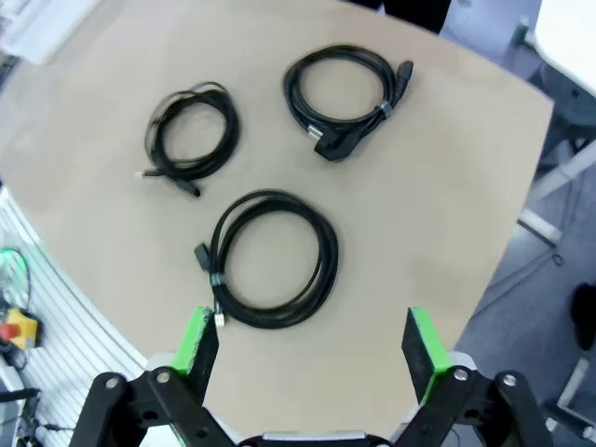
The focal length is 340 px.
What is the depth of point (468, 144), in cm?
37.3
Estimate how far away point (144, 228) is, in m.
0.432
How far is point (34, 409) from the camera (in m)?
0.556
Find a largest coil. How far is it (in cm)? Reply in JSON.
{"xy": [328, 255], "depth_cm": 36.7}
